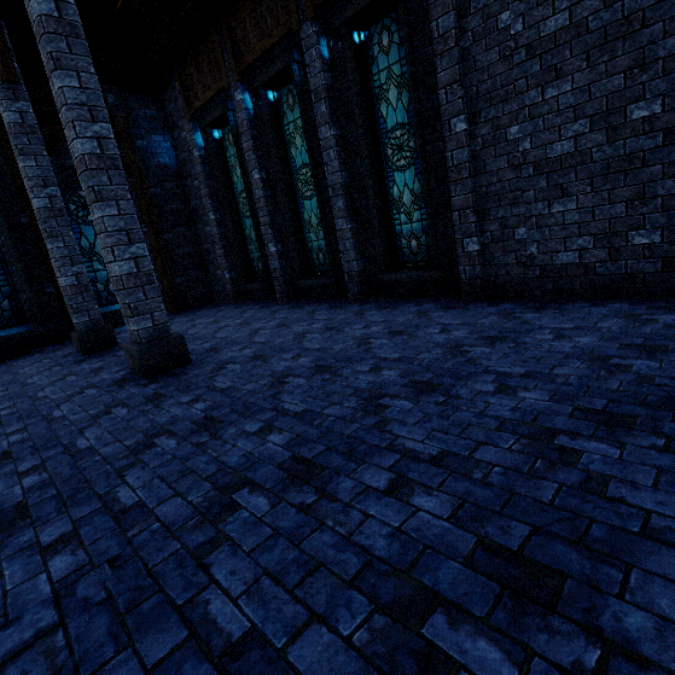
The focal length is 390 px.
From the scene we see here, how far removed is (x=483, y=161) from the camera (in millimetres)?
6074

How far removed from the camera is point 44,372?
7.83 metres

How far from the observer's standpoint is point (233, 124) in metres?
10.8

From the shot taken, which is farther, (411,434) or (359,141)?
(359,141)

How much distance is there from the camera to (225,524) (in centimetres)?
234

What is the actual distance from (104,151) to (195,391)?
3.56 meters

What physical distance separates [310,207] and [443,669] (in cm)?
978

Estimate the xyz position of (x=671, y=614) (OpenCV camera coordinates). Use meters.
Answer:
(1.20, 0.99, 1.36)

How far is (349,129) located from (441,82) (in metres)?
2.42

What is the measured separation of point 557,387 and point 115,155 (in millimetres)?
6191

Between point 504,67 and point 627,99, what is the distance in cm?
176

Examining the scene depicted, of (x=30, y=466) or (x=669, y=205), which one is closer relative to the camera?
(x=30, y=466)

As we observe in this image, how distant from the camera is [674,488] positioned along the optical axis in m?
1.89

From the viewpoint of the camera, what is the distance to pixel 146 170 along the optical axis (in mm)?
12830

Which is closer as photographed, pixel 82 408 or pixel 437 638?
pixel 437 638

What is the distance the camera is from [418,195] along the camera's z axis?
24.9 ft

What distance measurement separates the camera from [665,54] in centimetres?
423

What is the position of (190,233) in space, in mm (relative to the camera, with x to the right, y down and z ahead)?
(-5211, -3716, 13905)

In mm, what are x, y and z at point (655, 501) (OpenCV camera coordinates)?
(1554, 800, 1842)

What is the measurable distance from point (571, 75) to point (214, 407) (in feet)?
20.2

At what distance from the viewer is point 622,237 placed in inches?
199

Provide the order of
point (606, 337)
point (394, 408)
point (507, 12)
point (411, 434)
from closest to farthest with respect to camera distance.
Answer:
point (411, 434), point (394, 408), point (606, 337), point (507, 12)

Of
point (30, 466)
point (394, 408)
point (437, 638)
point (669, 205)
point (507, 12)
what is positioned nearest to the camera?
point (437, 638)
